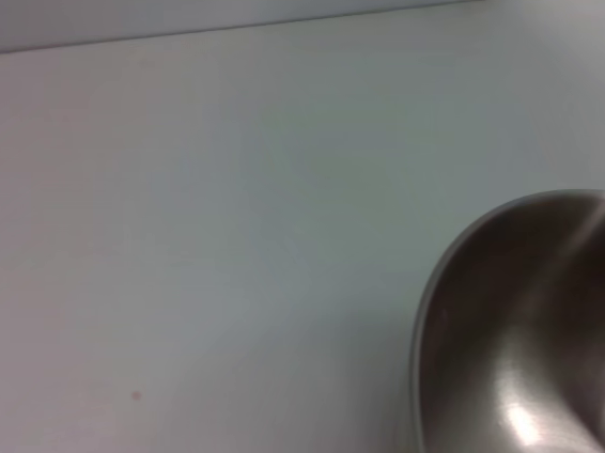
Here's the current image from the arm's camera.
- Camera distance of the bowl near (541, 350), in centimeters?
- about 28.1 cm
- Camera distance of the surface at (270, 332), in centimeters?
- about 28.1 cm
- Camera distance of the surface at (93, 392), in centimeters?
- about 24.5 cm
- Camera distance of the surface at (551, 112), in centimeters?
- about 45.2 cm
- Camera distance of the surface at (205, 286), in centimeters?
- about 28.7 cm
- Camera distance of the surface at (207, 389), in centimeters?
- about 25.7 cm
